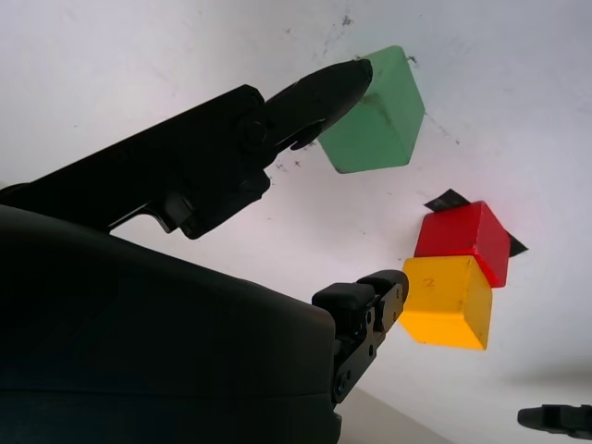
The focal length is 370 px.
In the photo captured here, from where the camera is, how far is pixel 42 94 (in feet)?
1.278

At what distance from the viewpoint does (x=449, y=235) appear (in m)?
0.266

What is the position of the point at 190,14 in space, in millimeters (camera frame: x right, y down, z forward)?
(-76, -139, 241)

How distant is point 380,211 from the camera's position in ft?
1.062

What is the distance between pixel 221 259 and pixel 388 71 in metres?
0.430

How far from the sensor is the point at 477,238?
0.246m

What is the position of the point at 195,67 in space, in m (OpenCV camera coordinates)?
(-0.083, -0.118, 0.276)

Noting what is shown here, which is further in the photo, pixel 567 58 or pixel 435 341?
pixel 435 341

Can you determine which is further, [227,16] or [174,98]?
[174,98]

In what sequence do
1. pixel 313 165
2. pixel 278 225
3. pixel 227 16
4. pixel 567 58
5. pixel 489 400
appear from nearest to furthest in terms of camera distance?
pixel 567 58 < pixel 227 16 < pixel 313 165 < pixel 278 225 < pixel 489 400

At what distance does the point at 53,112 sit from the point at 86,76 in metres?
0.110

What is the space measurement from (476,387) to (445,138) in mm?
471

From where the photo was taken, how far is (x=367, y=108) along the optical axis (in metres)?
0.183

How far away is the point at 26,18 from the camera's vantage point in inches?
12.14

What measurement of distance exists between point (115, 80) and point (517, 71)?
1.043ft

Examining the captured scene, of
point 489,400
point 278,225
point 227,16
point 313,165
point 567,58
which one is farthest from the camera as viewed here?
point 489,400

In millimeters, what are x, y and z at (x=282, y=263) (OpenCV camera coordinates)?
(-28, 54, 485)

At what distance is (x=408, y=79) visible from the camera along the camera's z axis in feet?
0.682

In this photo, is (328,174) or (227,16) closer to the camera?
(227,16)

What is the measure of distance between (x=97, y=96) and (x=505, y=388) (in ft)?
2.061

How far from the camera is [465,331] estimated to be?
0.228 meters

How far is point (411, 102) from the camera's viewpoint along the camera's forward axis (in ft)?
0.683

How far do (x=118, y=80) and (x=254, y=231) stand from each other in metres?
0.215
